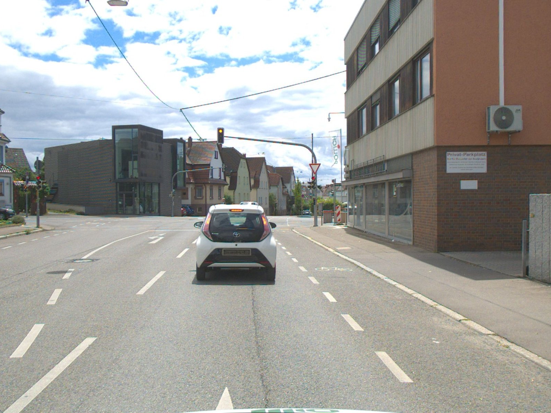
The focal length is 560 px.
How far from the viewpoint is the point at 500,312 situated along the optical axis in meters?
7.97

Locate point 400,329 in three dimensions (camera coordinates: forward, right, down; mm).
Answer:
(6986, 1557, 1471)

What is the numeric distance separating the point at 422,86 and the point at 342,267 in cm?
748

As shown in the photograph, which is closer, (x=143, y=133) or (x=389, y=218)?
(x=389, y=218)

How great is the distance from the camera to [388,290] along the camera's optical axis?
1024 cm

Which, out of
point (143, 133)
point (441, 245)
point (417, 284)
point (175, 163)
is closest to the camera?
point (417, 284)

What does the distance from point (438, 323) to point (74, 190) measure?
66.7 meters

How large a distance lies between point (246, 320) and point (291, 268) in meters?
6.05

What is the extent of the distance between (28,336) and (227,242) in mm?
4722

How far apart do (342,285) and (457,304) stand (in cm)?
268

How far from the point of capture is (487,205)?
16.2m

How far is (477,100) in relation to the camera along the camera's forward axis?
1631 cm

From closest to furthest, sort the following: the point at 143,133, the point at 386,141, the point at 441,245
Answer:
the point at 441,245, the point at 386,141, the point at 143,133

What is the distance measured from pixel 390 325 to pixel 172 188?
62388 mm

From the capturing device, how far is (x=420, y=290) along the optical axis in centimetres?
1007

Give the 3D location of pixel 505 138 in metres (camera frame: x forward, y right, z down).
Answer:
(16.34, 6.72, -1.89)

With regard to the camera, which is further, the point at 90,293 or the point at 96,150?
the point at 96,150

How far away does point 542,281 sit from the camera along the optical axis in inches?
419

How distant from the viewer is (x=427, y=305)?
28.6ft

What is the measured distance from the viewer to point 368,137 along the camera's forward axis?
26072mm

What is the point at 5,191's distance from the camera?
184 feet

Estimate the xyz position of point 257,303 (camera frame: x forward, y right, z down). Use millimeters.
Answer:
(8644, -289, 1434)

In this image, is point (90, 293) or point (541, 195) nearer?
point (90, 293)
